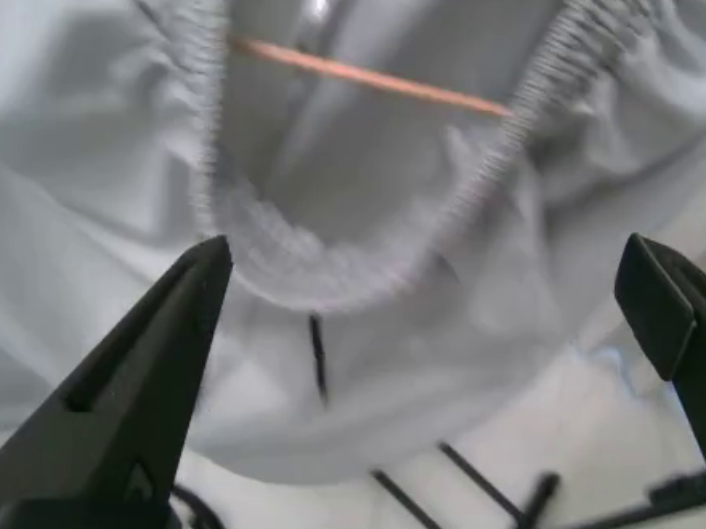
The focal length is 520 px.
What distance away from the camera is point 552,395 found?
1237mm

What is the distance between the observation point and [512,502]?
106.4 centimetres

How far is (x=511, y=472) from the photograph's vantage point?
1.105 m

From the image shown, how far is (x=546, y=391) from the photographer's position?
4.056ft

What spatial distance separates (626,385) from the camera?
1.298m

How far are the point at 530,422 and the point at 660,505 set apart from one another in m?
0.544

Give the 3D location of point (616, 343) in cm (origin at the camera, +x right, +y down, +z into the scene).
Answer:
(67.1, 20.1, 127.4)

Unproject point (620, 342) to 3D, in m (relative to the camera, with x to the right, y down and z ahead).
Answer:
(0.675, 0.196, 1.266)

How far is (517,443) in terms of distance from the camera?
1148mm

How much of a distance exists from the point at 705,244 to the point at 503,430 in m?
0.584

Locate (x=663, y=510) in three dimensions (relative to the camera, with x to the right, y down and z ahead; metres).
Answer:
(0.394, 0.313, 0.629)

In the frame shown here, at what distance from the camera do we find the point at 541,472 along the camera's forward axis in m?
1.120

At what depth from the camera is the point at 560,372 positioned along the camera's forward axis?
1278mm

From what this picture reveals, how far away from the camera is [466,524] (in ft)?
3.366
